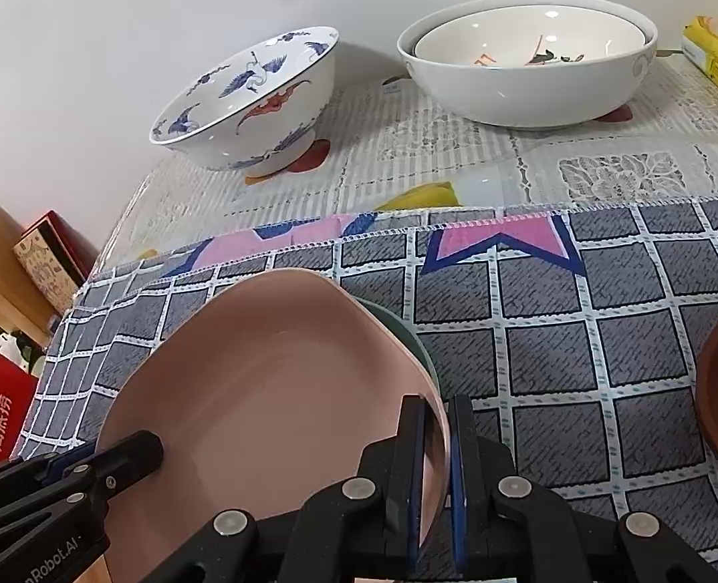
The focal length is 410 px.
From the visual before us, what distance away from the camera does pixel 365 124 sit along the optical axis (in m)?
0.34

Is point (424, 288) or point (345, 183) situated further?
point (345, 183)

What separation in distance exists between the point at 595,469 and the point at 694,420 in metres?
0.05

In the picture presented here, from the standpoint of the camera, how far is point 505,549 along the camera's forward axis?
0.06 meters

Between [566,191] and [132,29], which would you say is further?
[132,29]

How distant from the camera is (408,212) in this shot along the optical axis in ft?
0.76

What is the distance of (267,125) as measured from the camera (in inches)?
10.85

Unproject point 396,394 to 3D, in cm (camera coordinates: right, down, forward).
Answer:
(1.2, 3.4, 13.5)

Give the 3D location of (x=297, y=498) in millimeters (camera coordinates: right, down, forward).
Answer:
(-25, 75, 136)

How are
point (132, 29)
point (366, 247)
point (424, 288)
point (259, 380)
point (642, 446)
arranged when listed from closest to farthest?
point (642, 446) < point (259, 380) < point (424, 288) < point (366, 247) < point (132, 29)

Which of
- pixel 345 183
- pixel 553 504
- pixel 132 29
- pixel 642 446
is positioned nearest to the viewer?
pixel 553 504

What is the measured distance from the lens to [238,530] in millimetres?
65

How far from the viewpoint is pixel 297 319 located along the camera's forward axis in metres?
0.17

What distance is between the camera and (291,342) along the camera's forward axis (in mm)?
172

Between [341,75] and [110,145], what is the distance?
346 millimetres

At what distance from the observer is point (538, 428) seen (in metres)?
0.14

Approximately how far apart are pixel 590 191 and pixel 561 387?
12.2 cm

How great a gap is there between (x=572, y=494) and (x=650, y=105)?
293 mm

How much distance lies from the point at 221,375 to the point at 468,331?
11.4 cm

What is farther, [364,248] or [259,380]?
[364,248]

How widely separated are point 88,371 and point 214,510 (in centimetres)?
18.8

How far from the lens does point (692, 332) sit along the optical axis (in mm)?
137

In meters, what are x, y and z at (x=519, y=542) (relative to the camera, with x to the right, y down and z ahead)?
(0.027, 0.046, 0.060)
